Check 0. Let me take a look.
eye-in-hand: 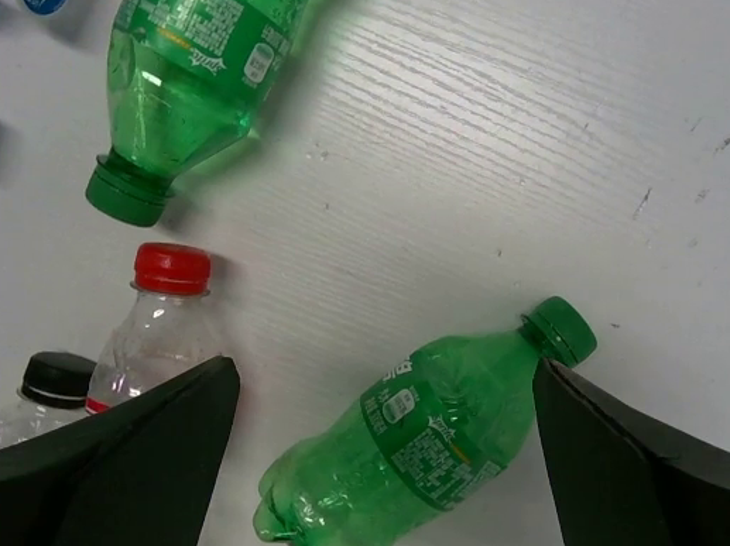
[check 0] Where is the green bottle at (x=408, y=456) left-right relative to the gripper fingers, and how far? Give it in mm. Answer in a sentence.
I need to move sideways to line up with the green bottle at (x=408, y=456), and the move is 6 mm to the right.
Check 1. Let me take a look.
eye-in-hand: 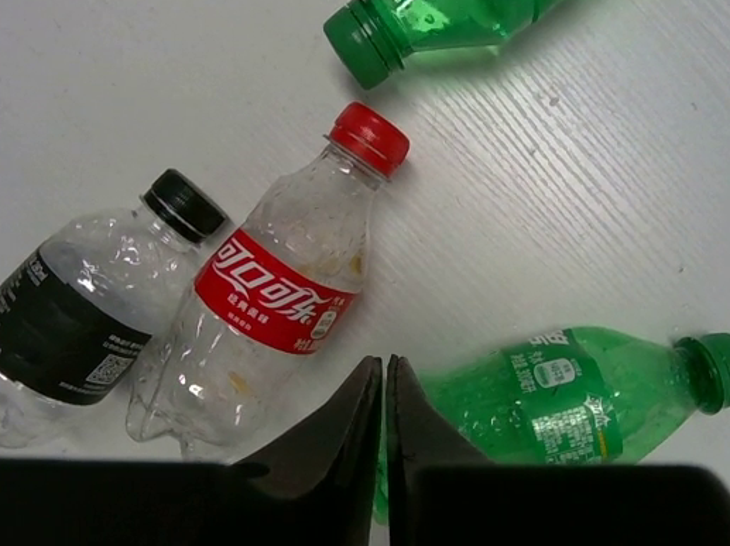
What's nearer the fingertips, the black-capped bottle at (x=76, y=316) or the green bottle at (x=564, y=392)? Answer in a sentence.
Of the black-capped bottle at (x=76, y=316) and the green bottle at (x=564, y=392), the one with less distance to the fingertips is the green bottle.
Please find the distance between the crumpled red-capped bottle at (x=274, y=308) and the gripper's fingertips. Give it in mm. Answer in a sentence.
The gap from the gripper tips to the crumpled red-capped bottle at (x=274, y=308) is around 70 mm.
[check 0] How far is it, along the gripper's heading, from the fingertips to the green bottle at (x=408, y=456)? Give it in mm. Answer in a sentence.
Only counting the approach direction, the green bottle at (x=408, y=456) is forward of the fingertip plane by 9 mm.
